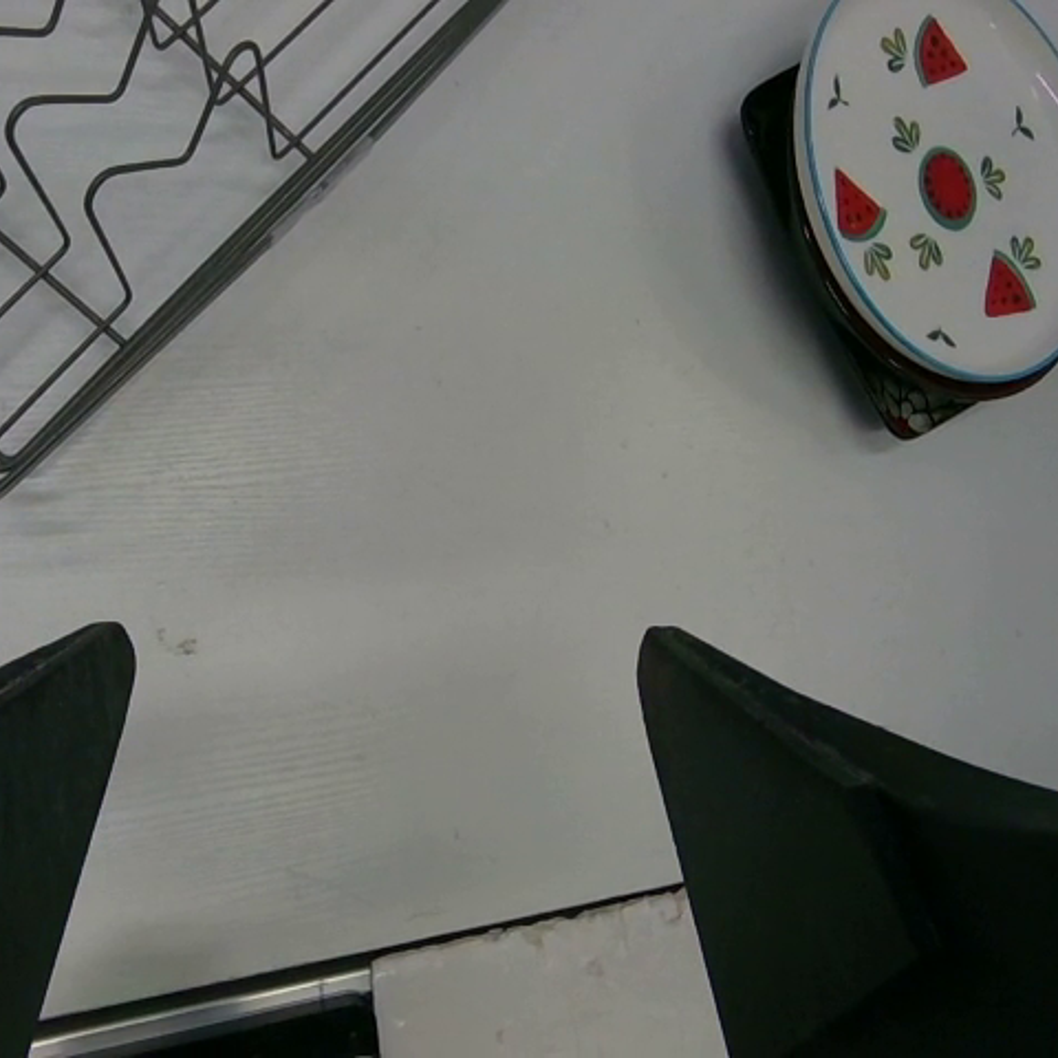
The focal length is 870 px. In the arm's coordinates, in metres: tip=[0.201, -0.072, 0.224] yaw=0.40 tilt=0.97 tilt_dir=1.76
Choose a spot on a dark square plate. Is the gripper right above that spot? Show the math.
Dark square plate: pixel (772, 137)
Going straight down, the gripper lands at: (253, 610)
Error right in the image ≈ 0.229 m
Error up in the image ≈ 0.218 m
Image right, in the arm's axes = (cos(yaw), sin(yaw)) = (cos(0.40), sin(0.40)) = (0.921, 0.389)
Image up, in the arm's axes = (-sin(yaw), cos(yaw)) = (-0.389, 0.921)
Move = error right * image right + error up * image up = 0.229 * (0.921, 0.389) + 0.218 * (-0.389, 0.921) = (0.126, 0.290) m
New position = tip + move = (0.201, -0.072) + (0.126, 0.290) = (0.327, 0.218) m
Length of the move = sqrt(0.126^2 + 0.290^2) = 0.316 m
Lined up (within 0.02 m)? 0.316 >= 0.02, so no
